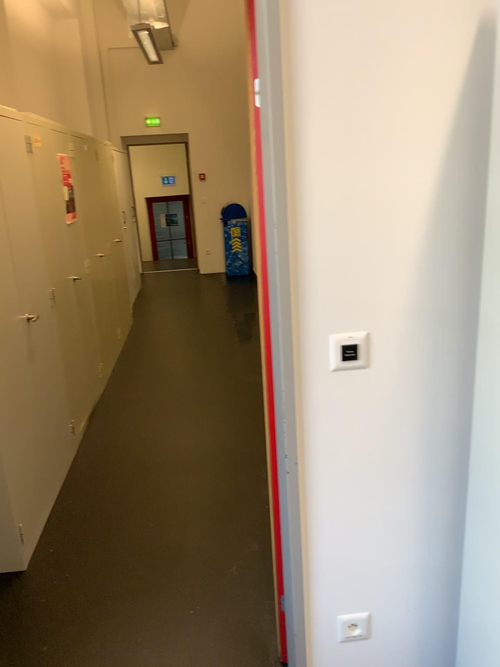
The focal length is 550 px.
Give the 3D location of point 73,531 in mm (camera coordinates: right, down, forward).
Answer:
(-808, 943, 2547)

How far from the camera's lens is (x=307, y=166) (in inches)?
46.7

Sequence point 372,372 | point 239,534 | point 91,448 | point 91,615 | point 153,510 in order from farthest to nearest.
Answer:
point 91,448 → point 153,510 → point 239,534 → point 91,615 → point 372,372

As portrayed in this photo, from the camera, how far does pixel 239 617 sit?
2021mm

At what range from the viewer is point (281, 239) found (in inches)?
48.2

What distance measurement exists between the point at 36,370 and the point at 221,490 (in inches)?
42.9

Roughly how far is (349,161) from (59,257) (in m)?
2.44

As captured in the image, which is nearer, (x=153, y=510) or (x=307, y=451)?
(x=307, y=451)

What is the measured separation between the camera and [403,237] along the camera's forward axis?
125 cm

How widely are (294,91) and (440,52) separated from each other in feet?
1.03

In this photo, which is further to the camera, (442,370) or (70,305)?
(70,305)

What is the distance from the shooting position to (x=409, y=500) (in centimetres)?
144

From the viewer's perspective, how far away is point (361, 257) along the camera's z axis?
1.25 m

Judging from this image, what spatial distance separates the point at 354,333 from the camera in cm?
129

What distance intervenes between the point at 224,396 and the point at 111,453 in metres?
1.01

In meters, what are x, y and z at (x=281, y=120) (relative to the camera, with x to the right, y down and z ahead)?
(0.07, -0.42, 1.14)

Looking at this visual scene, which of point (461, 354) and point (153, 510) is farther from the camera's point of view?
point (153, 510)

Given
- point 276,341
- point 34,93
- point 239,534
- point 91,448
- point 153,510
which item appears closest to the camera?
point 276,341

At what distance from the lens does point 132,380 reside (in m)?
4.40

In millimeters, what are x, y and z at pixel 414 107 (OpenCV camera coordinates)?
(349, -463, 1171)

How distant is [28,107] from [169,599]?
3840mm

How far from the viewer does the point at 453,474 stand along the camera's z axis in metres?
1.44

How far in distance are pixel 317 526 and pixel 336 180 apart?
87cm
